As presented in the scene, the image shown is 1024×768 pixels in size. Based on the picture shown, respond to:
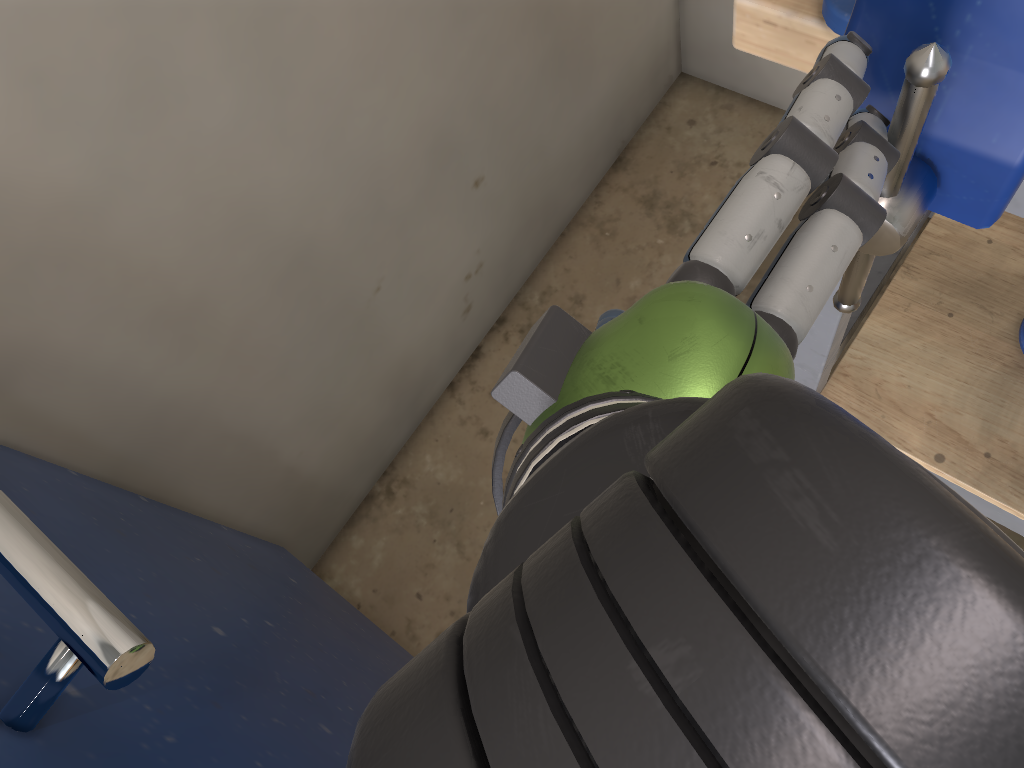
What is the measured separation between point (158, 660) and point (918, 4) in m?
0.537

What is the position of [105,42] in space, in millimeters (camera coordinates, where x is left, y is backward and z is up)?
(319, -615, 268)

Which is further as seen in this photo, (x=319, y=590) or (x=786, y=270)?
(x=319, y=590)

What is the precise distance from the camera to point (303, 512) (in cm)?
118.6

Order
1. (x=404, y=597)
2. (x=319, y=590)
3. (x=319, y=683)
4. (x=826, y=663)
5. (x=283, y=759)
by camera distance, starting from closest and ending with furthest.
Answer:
1. (x=826, y=663)
2. (x=283, y=759)
3. (x=319, y=683)
4. (x=319, y=590)
5. (x=404, y=597)

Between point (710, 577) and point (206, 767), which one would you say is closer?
point (710, 577)

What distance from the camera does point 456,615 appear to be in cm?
121.1

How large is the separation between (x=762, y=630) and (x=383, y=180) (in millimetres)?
944

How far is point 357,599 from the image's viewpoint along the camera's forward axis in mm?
1257

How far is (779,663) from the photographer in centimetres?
7.0

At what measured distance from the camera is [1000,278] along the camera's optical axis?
3.158 feet

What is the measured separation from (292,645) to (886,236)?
0.644 m

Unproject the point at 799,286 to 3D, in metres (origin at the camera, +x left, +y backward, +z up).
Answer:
(-0.080, -0.218, 0.027)

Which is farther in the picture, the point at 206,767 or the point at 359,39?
the point at 359,39

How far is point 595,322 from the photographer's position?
4.399 feet

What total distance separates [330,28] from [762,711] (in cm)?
83.6

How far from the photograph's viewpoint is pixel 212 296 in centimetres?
83.1

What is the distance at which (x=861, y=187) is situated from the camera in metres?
0.232

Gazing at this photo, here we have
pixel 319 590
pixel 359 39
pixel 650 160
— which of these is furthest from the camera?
pixel 650 160

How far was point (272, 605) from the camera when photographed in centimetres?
82.7

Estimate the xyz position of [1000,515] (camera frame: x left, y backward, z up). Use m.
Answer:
(-0.572, -0.918, -0.154)

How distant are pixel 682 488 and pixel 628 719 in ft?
0.080

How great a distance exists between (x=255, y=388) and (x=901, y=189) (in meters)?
0.817
